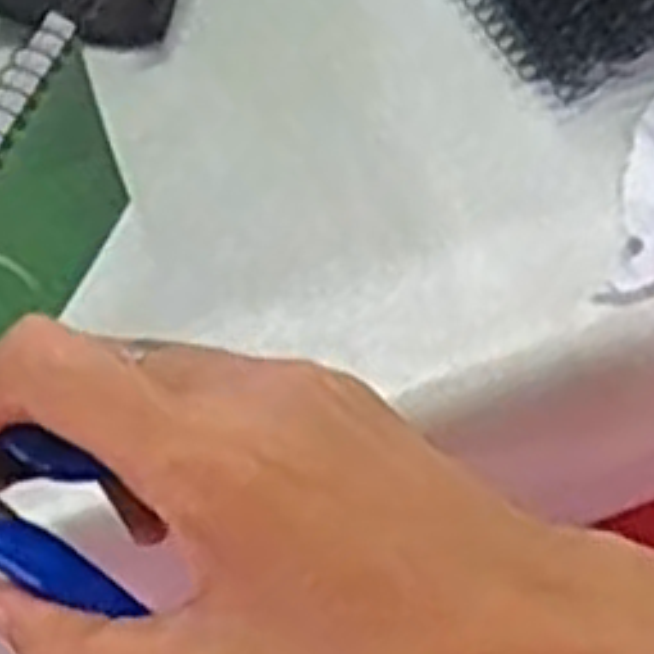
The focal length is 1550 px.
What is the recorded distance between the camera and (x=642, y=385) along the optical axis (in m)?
0.484

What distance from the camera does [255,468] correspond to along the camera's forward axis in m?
0.304

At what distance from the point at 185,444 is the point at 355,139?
0.192 meters

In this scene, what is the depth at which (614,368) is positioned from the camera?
0.465 meters

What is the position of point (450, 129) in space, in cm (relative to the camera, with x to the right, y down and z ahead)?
(3.7, -6.0, 47.4)

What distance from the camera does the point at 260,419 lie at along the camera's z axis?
313 millimetres

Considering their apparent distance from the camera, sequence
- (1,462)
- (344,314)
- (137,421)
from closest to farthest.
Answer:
(137,421)
(1,462)
(344,314)

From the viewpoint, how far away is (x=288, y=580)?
0.308 m

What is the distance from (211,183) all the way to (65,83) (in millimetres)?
63

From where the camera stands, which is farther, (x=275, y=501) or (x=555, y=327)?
(x=555, y=327)

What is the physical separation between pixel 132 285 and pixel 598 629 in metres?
0.183

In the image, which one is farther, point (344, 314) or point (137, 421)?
point (344, 314)

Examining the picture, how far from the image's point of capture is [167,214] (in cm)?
45.9

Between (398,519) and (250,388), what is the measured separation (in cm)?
4.1

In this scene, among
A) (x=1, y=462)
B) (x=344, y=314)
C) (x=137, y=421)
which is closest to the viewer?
(x=137, y=421)

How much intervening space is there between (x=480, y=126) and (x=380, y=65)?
37mm

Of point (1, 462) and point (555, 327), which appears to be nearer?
point (1, 462)

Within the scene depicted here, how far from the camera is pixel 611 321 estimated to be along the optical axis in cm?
45.3

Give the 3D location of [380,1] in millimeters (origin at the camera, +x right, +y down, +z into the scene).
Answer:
(17, -102, 492)

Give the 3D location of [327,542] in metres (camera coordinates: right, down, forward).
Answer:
(0.000, 0.043, 0.309)

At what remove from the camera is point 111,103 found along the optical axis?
0.475m

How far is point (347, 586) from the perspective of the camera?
1.017ft

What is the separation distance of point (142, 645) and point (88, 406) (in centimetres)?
5.4
